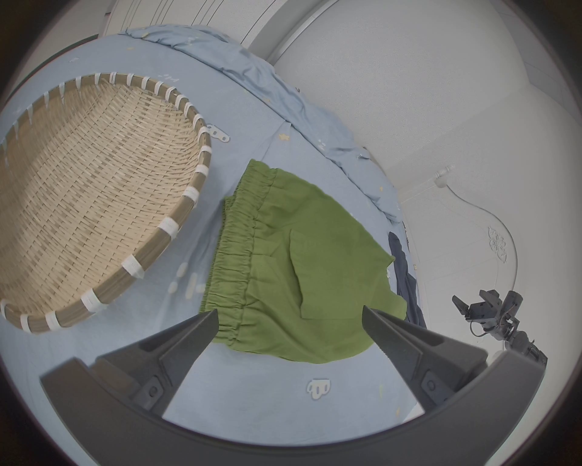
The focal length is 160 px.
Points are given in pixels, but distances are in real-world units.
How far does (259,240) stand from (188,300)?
0.094 m

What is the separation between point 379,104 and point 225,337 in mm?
1738

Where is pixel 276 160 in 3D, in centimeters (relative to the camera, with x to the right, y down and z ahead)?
(-2.9, -15.4, 31.3)

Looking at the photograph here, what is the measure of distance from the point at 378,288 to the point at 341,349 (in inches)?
9.22

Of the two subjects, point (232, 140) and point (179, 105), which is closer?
point (179, 105)

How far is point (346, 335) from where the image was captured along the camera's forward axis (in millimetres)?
178

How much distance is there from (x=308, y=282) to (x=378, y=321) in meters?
0.116

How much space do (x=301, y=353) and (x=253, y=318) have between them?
67 millimetres

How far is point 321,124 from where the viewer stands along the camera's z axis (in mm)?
483

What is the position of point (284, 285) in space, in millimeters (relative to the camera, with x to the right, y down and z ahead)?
(-6, 53, 156)

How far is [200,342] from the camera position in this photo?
6.4cm

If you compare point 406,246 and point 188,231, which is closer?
point 188,231

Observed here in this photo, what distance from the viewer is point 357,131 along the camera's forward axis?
4.166ft

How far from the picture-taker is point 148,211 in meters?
0.120

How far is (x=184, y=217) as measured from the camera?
0.281 ft

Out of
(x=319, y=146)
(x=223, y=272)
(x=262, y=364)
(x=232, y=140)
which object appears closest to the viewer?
(x=223, y=272)

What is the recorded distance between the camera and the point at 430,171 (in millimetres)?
1026

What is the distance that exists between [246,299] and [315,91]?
1.599 m

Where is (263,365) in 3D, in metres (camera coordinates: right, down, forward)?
(-0.031, 0.151, 0.146)

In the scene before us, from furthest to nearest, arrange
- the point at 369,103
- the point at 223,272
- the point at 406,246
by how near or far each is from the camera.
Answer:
the point at 369,103 → the point at 406,246 → the point at 223,272

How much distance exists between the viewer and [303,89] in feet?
3.470

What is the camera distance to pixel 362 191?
2.034 feet

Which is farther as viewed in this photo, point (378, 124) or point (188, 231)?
point (378, 124)
